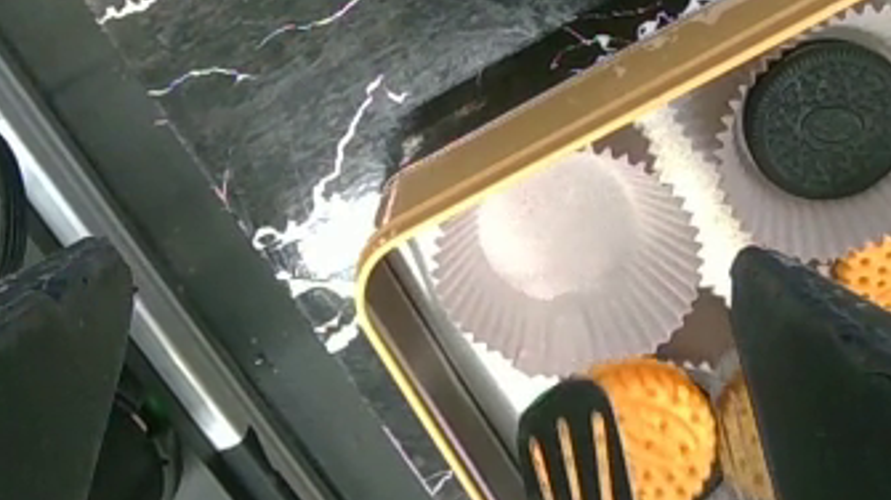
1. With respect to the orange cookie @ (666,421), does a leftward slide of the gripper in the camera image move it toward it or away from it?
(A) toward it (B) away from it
B
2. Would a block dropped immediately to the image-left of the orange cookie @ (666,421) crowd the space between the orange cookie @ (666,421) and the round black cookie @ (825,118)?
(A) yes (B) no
B
